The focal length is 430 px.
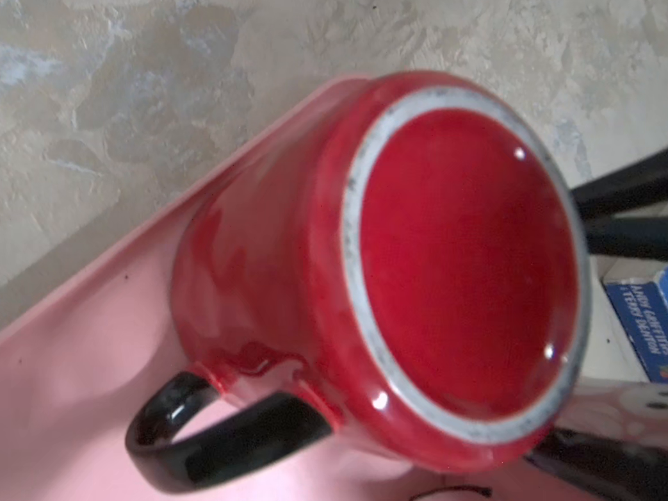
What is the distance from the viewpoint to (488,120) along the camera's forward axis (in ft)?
0.356

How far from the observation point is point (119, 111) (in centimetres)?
14.7

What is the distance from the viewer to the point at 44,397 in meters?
0.116

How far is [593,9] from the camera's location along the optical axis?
0.332 metres

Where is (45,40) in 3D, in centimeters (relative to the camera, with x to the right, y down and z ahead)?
(-10.2, -7.2, 13.5)

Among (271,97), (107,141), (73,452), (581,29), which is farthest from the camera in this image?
(581,29)

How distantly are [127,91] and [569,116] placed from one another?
25.5 centimetres

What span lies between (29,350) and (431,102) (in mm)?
128

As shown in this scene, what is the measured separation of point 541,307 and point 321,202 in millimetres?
56

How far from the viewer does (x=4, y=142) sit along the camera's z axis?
4.81 inches

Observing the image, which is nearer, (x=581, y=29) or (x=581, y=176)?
(x=581, y=176)

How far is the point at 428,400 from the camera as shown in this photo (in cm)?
8.7

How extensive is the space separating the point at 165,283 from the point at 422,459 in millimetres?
97

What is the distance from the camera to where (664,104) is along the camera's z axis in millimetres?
359

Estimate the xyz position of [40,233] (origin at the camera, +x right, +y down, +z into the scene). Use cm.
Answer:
(-9.8, -0.6, 12.5)

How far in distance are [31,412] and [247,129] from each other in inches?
4.99

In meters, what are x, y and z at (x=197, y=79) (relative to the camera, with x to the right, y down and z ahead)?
(-0.055, -0.064, 0.167)

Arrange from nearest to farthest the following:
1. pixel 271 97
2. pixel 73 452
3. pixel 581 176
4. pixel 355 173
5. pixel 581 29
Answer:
pixel 355 173 → pixel 73 452 → pixel 271 97 → pixel 581 176 → pixel 581 29

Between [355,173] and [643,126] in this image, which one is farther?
[643,126]

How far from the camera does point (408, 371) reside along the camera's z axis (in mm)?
86

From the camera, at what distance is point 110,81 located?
5.77 inches

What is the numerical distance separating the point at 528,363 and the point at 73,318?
125 mm

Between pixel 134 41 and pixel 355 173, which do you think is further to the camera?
pixel 134 41
